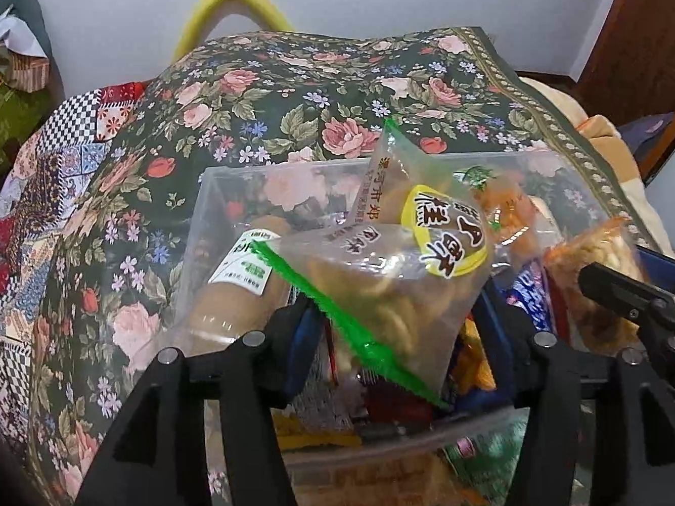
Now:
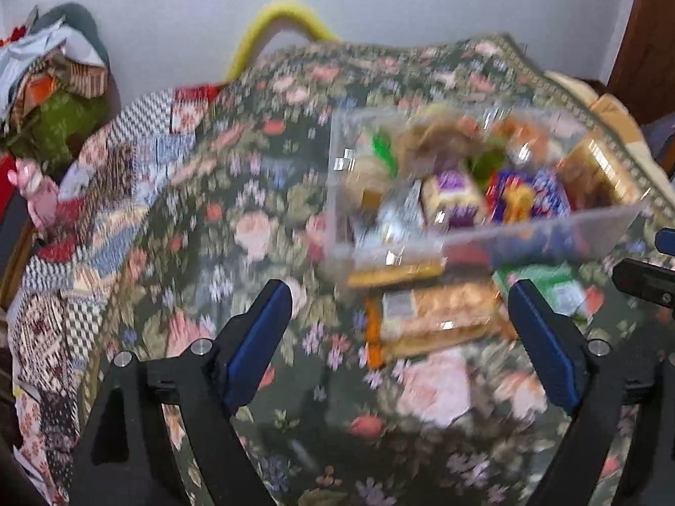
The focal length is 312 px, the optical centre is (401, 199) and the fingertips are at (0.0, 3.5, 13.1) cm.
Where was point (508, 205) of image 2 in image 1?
[469, 346]
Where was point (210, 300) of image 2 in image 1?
[101, 414]
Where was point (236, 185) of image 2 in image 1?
[112, 261]
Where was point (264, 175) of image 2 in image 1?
[143, 246]
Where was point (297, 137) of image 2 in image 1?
[186, 182]
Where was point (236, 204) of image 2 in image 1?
[113, 292]
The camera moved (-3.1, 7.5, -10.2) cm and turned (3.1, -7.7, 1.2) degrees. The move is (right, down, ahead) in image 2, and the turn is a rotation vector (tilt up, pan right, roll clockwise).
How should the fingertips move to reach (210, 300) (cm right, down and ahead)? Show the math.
Match in image 1: (101, 414)
Lens distortion: too large to triangulate
Depth by eye ≈ 21.2 cm
Right of the camera ≈ -15.8 cm
Down from the camera ≈ 8.3 cm
From the fingertips = (right, down, depth) − fingertips = (-15.8, 8.3, 21.2) − (0.0, 3.5, 13.1) = (-15.8, 4.8, 8.1) cm
Between the fingers? no
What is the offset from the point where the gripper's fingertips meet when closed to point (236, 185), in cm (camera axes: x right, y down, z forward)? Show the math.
Match in image 1: (112, 261)
Lens distortion: too large to triangulate
Depth by eye ≈ 28.4 cm
Right of the camera ≈ -16.8 cm
Down from the camera ≈ -1.4 cm
From the fingertips = (right, down, depth) − fingertips = (-16.8, -1.4, 28.4) − (0.0, 3.5, 13.1) = (-16.8, -4.9, 15.3) cm
Between the fingers? no
